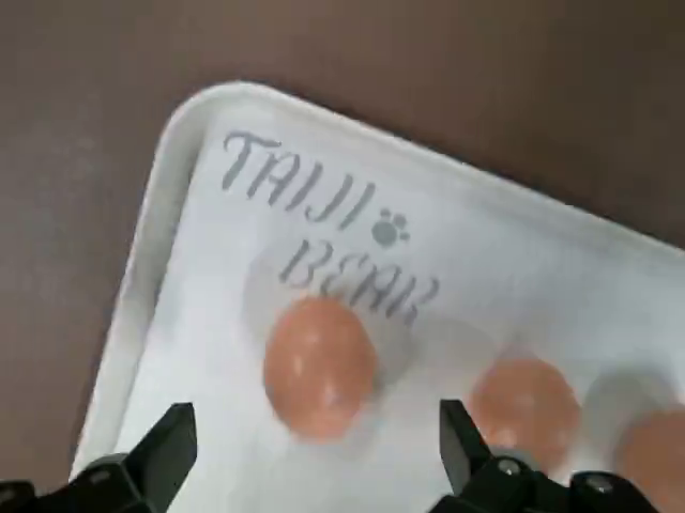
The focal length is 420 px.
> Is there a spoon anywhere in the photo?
No, there isn't.
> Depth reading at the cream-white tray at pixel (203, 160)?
The cream-white tray at pixel (203, 160) is at a depth of 16.9 centimeters.
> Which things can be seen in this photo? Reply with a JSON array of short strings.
["white tray with printed lettering", "brown egg", "brown egg", "brown egg partly out of view", "black gripper fingers", "brown surface"]
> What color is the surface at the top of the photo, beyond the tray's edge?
Brown
